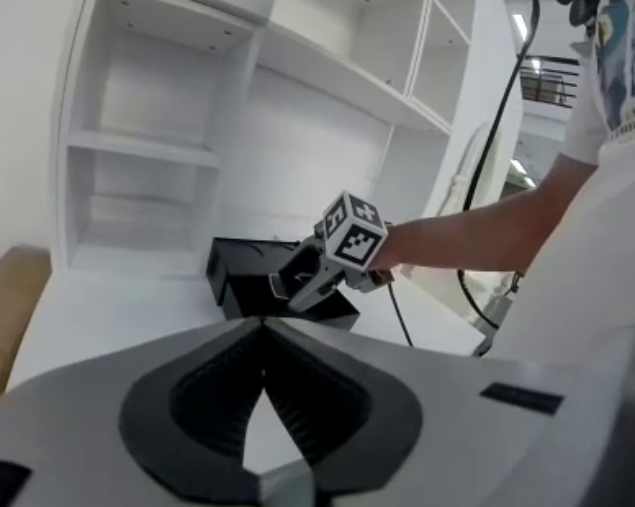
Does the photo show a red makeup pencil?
no

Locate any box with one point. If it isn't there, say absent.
<236, 269>

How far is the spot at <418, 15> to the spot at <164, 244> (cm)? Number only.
87.6

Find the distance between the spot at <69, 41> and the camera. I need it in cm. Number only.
14.4

